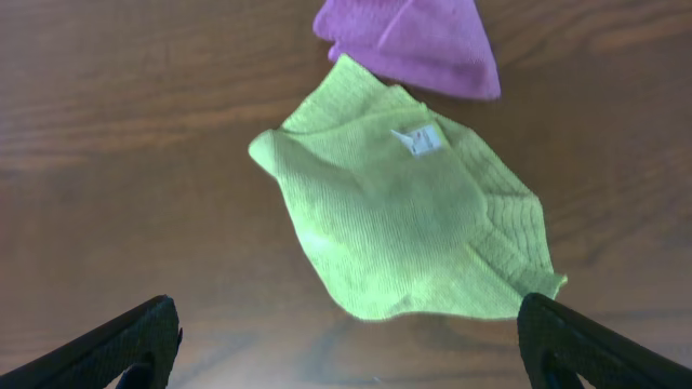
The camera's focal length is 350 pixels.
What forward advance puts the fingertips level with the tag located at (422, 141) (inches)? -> 7.9
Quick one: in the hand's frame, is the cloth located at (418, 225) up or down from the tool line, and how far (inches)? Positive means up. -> -1.8
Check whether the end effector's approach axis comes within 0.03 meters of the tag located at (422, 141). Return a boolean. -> false
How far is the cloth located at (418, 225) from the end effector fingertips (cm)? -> 14.8
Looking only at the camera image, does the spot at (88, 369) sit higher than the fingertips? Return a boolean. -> false
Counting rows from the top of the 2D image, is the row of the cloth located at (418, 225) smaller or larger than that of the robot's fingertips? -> smaller
